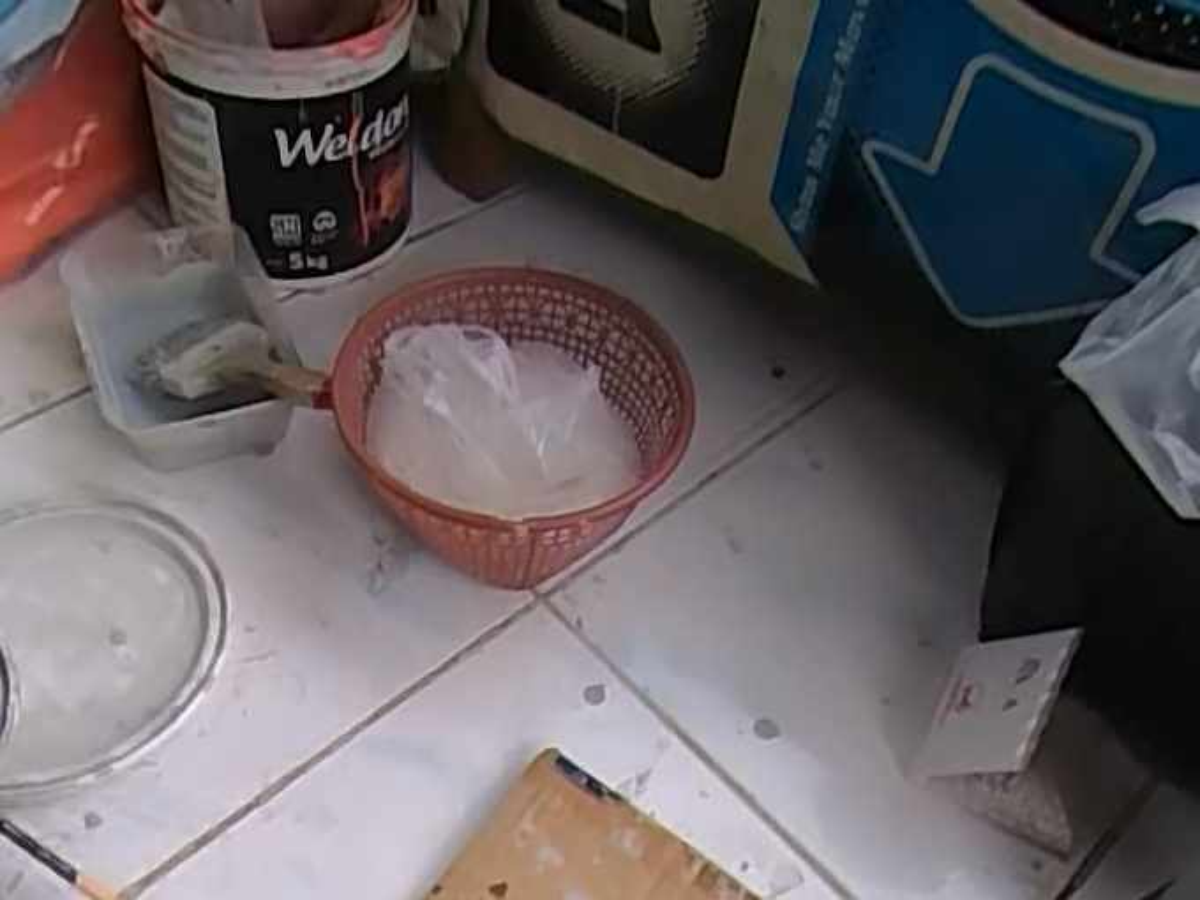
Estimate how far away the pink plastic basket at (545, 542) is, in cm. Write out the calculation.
Edge pixels: (394, 289), (626, 520)
True size ≈ 19.0 cm
Size in pixels = sqrt((626 - 394)^2 + (520 - 289)^2) = 327 px
Focal length ≈ 1160 px
Depth = focal length * true size / size in pixels = 1160 * 19.0 / 327 = 67.4 cm
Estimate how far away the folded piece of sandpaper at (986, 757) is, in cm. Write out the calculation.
Edge pixels: (1063, 629), (1062, 856)
True size ≈ 11.9 cm
Size in pixels = sqrt((1063 - 1062)^2 + (856 - 629)^2) = 227 px
Depth = focal length * true size / size in pixels = 1160 * 11.9 / 227 = 60.8 cm
